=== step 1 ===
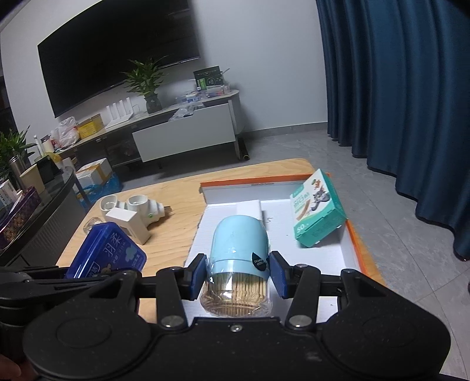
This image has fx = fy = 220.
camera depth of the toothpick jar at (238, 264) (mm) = 124
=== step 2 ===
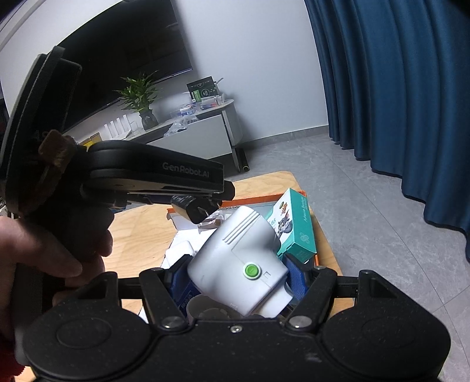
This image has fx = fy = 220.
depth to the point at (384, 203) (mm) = 842
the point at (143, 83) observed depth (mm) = 1159
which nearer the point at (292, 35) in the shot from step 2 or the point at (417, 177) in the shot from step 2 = point at (417, 177) in the shot from step 2
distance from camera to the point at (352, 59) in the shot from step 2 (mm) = 843
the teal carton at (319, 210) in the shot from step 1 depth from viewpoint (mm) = 262
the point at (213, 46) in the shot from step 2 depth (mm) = 1233
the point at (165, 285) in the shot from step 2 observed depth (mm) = 93
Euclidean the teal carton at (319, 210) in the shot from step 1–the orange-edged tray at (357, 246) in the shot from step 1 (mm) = 68
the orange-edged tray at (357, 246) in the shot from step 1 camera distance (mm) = 217
